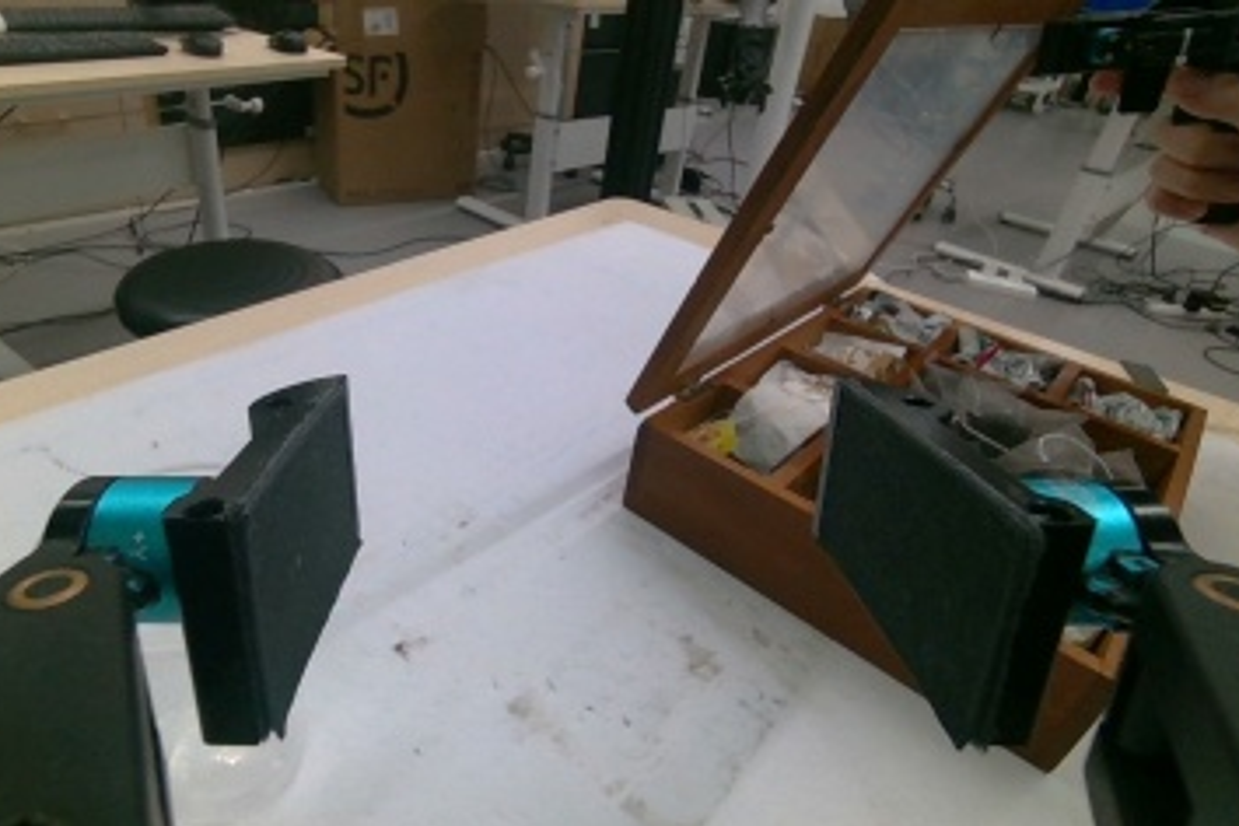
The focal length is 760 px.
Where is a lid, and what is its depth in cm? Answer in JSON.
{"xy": [922, 78], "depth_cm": 31.2}
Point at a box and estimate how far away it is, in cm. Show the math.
Position in the image: (393, 106)
Edges: (316, 101), (477, 101)
Span in pixels = 477 - 316 = 161 px
True span ~ 53.7 cm
Distance = focal length * true span / span in pixels = 760 * 53.7 / 161 = 253.5 cm
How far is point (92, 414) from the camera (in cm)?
39.8
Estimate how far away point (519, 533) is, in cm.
35.2
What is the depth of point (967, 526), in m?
0.077
